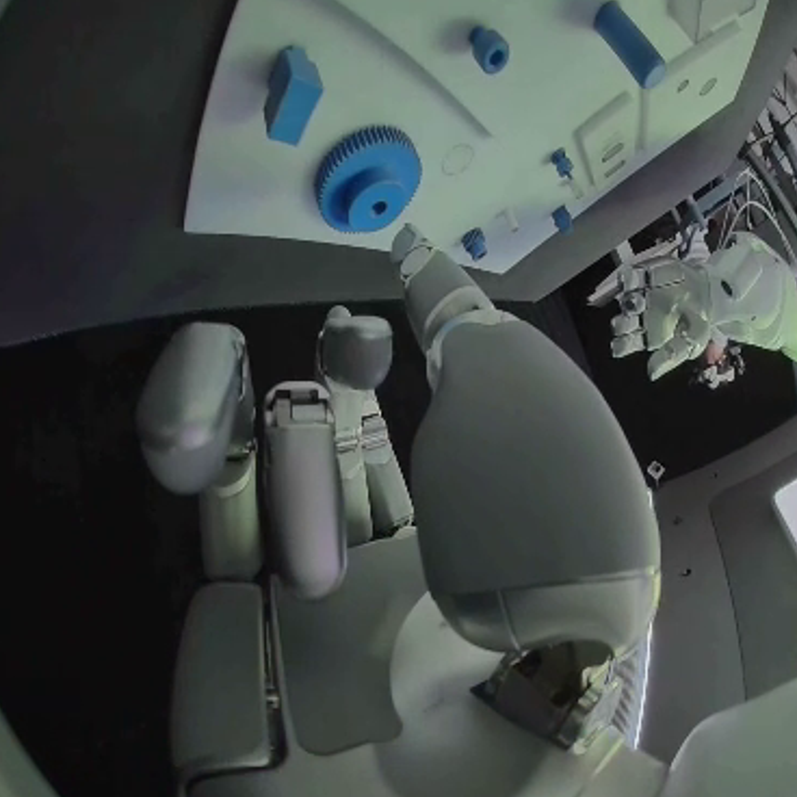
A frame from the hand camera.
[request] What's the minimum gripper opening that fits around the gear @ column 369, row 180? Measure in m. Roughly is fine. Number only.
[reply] 0.06
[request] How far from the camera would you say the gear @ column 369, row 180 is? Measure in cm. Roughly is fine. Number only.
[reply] 13
